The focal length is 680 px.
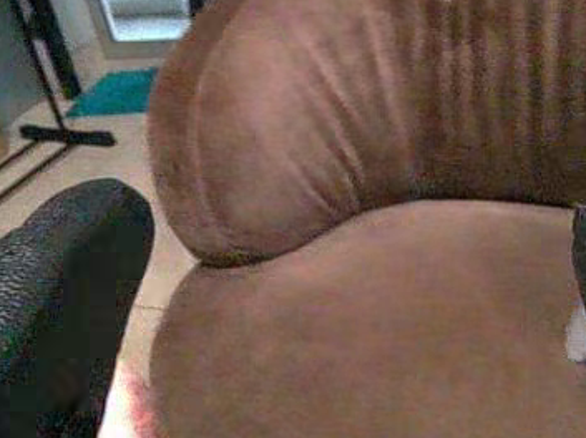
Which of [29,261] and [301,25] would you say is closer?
[29,261]

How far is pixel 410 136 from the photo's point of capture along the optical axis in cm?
82.9

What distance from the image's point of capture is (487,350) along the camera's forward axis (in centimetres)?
60.3

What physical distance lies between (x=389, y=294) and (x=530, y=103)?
27.9 centimetres

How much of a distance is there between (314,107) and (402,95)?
0.11 m

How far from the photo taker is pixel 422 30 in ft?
2.58

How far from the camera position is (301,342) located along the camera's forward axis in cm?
65.9

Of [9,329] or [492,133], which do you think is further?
[492,133]

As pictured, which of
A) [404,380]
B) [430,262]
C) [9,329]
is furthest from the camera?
[430,262]

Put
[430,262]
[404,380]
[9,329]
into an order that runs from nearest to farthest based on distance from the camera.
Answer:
[9,329] < [404,380] < [430,262]

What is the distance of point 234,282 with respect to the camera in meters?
0.78

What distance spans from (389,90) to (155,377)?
42.1cm

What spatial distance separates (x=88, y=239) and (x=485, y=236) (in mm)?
728

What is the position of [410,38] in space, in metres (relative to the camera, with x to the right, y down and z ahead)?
(0.140, -0.214, 0.791)

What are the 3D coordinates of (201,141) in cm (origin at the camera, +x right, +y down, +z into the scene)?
(-10.0, -8.5, 74.2)

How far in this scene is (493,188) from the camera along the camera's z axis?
829mm

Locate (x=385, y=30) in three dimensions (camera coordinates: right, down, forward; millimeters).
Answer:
(111, -225, 794)

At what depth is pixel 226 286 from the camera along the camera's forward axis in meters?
0.78

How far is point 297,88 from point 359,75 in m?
0.08

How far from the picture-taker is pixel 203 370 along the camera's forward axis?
0.68 meters

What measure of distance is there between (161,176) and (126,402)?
246mm

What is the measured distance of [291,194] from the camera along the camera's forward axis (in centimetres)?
80.2

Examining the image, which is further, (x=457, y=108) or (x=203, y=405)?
(x=457, y=108)
